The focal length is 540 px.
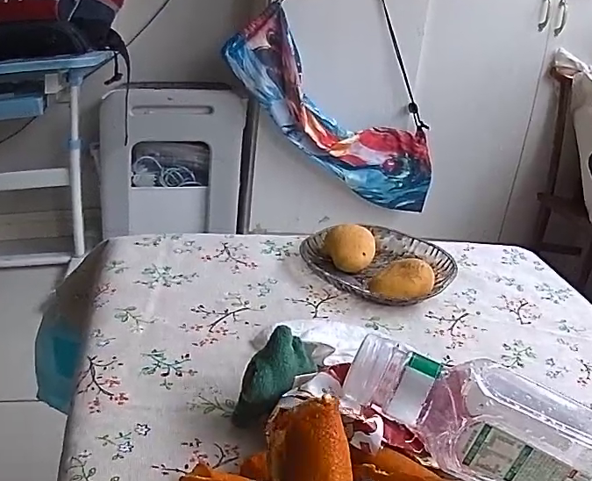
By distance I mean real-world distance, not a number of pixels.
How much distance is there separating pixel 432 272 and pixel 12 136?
133.0 centimetres

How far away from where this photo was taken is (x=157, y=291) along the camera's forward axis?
44.8 centimetres

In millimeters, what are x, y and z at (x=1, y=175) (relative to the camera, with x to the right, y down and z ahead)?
(-770, -209, 1283)

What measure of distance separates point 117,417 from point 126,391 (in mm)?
26

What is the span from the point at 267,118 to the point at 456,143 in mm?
540

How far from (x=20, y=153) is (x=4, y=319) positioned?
1.677 ft

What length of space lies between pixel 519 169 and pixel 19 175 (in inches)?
56.13

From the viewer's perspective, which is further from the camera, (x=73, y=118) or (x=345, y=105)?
(x=345, y=105)

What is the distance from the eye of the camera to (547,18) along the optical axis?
1.385m

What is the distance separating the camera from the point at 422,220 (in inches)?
62.38

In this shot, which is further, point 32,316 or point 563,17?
point 563,17

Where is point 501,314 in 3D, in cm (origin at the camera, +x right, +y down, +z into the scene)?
(19.6, 6.5, 48.9)

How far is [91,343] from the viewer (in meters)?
0.369

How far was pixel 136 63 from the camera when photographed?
1445 mm

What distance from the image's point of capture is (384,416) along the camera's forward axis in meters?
0.284

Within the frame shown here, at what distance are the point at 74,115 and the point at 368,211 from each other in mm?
833

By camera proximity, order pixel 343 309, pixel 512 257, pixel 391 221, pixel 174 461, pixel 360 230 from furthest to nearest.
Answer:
pixel 391 221
pixel 512 257
pixel 360 230
pixel 343 309
pixel 174 461

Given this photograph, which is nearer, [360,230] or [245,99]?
[360,230]

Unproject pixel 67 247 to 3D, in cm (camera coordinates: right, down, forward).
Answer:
(-64.3, -0.4, 144.6)

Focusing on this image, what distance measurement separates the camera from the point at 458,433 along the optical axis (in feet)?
0.855

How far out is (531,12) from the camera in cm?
136.9

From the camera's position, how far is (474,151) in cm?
152.1

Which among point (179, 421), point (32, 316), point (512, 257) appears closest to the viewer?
point (179, 421)
